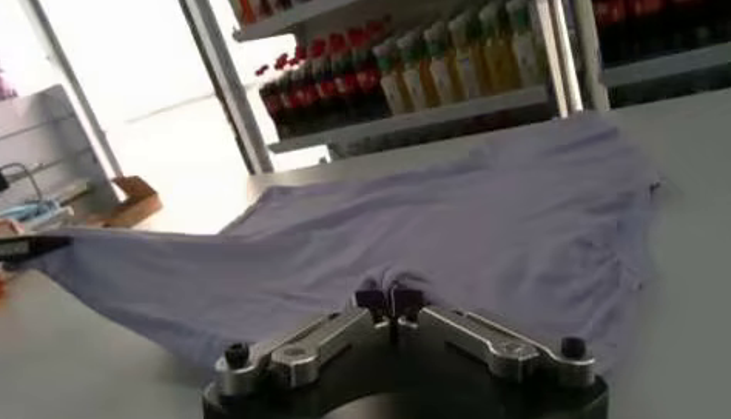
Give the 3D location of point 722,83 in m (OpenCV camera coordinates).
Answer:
(0.822, -0.288, 1.140)

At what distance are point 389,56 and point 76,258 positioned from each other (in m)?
1.018

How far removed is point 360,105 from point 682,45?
79.7cm

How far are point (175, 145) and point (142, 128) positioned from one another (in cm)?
25.0

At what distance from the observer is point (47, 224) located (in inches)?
54.76

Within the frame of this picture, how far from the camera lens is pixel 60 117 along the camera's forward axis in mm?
3288

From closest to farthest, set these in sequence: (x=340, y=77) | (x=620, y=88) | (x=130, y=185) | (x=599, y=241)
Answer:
(x=599, y=241)
(x=620, y=88)
(x=340, y=77)
(x=130, y=185)

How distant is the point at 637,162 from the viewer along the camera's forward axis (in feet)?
1.630

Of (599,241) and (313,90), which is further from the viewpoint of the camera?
(313,90)

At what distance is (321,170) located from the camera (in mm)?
874

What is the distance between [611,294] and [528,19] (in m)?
0.956

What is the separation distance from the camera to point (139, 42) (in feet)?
8.850

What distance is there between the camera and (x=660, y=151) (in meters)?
0.503

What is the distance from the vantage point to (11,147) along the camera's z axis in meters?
3.108

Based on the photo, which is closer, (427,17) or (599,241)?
(599,241)

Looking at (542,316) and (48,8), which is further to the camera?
(48,8)

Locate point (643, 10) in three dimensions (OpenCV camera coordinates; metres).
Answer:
(0.569, -0.407, 1.010)

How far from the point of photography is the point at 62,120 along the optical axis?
3299mm

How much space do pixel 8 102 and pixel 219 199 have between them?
2.955 m

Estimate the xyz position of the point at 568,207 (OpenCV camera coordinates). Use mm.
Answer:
(187, -2, 466)

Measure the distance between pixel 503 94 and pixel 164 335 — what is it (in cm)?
98.6

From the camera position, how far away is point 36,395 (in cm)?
50.1

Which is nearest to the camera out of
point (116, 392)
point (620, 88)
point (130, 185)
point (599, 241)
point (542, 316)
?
point (542, 316)
